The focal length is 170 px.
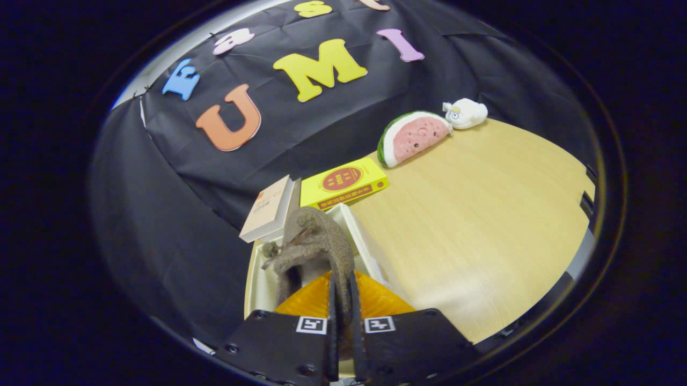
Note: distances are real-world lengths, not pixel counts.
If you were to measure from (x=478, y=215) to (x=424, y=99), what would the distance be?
2.496 feet

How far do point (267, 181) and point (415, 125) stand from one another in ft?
2.349

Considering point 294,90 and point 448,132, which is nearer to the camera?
point 448,132

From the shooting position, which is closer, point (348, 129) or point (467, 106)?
point (467, 106)

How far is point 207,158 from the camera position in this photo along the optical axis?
638 millimetres

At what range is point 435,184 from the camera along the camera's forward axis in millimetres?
415

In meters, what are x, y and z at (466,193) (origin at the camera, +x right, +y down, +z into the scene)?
(0.277, -0.007, 0.339)

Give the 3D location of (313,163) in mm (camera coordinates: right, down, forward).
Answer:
(-167, -176, 792)

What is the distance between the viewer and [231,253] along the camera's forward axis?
75.6cm

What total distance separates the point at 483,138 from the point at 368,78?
1.886 ft

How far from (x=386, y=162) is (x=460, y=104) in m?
0.443

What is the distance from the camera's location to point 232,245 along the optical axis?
2.590ft

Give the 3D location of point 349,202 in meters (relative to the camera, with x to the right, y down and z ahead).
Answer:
(0.003, 0.025, 0.517)

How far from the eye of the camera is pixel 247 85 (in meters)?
0.509

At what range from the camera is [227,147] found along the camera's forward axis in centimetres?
64.7

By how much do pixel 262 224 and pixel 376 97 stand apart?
750 millimetres

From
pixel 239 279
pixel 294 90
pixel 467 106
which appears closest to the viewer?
pixel 467 106

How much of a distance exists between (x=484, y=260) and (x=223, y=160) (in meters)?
1.025

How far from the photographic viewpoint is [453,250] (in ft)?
0.824

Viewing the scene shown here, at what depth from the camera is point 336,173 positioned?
0.569 metres

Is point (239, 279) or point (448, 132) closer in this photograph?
point (448, 132)

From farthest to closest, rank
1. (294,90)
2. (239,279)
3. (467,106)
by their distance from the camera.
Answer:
1. (239,279)
2. (294,90)
3. (467,106)

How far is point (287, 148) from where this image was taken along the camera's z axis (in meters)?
0.728
